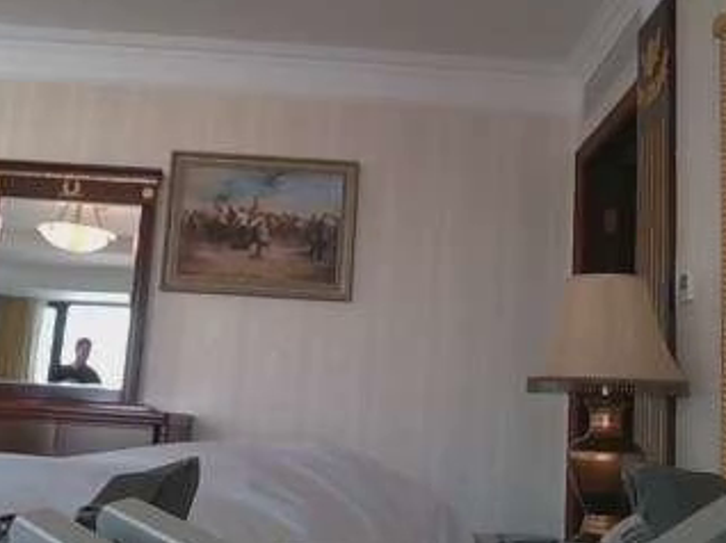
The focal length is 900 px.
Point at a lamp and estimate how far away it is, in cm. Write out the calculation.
Pixel: (78, 231)
Edge pixels: (55, 247), (100, 216)
Size in the image = √((100 − 55)² + (247 − 216)²) = 55 px
Real size ≈ 22.4 cm
Depth = focal length × real size / size in the image = 900 × 22.4 / 55 = 366.5 cm
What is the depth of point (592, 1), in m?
3.34
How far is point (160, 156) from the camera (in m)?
3.81
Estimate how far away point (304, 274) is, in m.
3.74
